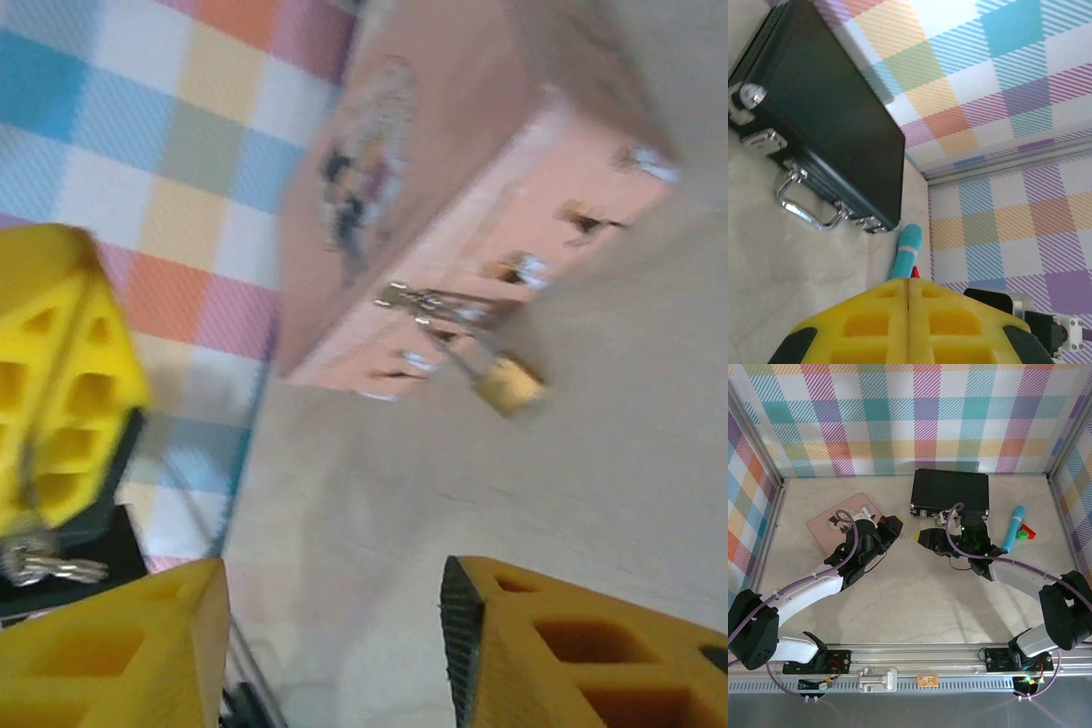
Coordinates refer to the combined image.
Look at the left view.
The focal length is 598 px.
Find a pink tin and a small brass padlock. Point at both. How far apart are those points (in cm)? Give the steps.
Pink tin: pixel (440, 168), depth ≈ 27.8 cm
Small brass padlock: pixel (506, 381), depth ≈ 30.5 cm
Difference across the image ≈ 10.8 cm
Depth difference = 30.5 − 27.8 = 2.7 cm
Total distance = √(difference across the image² + depth difference²) = √(10.8² + 2.7²) = 11.1 cm
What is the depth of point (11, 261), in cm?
10.7
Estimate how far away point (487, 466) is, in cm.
33.1
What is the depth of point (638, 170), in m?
0.253
